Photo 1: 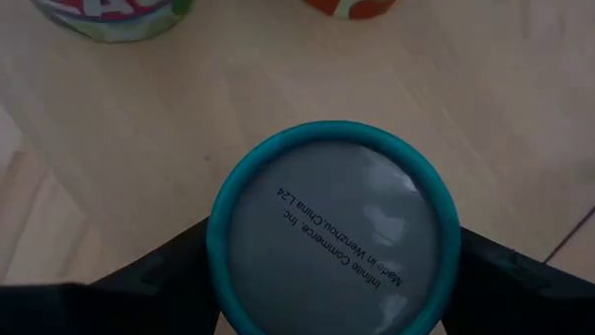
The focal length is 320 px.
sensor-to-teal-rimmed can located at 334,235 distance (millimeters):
81
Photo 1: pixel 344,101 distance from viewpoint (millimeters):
125
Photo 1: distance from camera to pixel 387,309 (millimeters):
79
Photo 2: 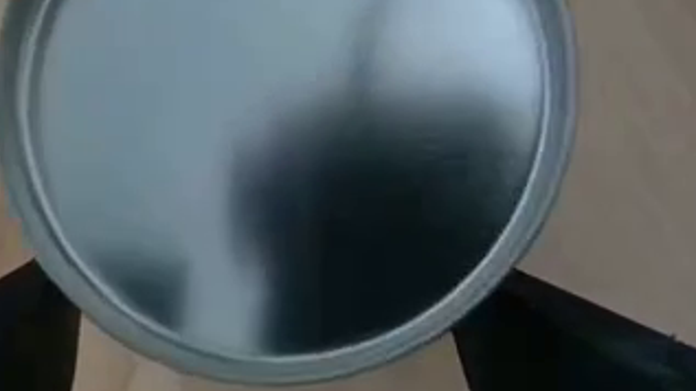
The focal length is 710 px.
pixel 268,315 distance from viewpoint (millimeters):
76
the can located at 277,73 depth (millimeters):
79
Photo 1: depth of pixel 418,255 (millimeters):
79
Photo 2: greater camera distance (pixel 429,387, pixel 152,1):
pixel 429,387
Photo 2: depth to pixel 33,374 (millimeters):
78
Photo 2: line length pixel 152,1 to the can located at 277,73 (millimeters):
17
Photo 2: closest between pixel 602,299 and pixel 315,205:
pixel 315,205
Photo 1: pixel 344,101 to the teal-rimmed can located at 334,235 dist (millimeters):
62
